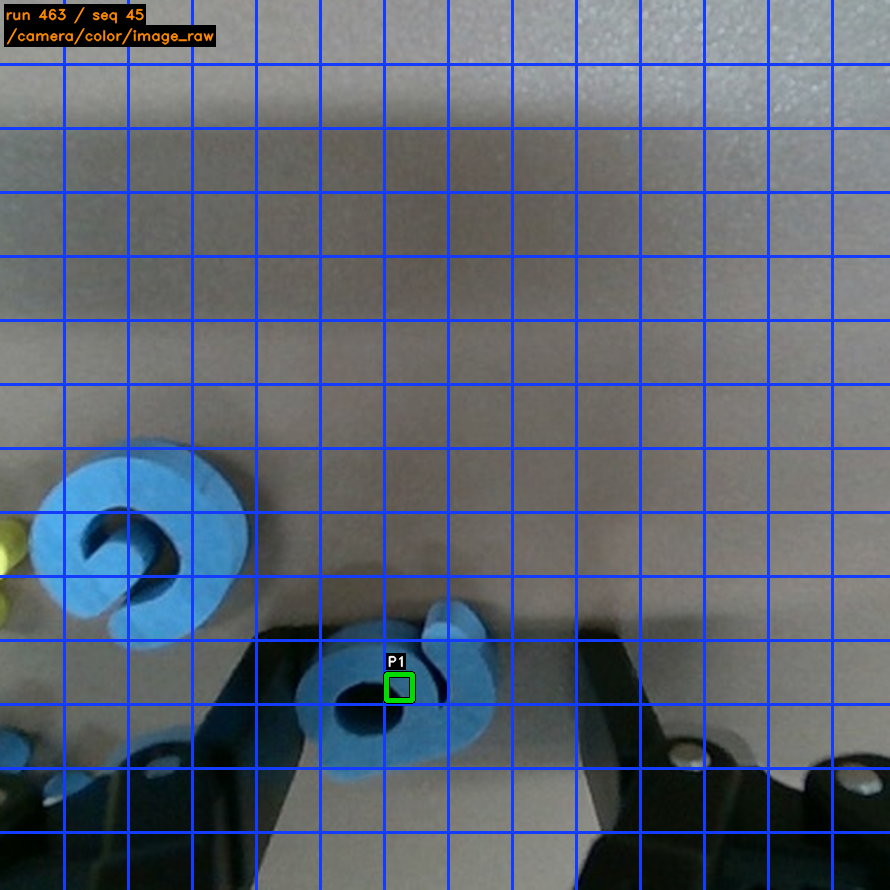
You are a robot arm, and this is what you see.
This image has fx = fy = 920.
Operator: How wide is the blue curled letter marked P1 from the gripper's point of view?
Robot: 3.3 centimeters
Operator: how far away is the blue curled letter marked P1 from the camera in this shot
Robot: 14.6 centimeters
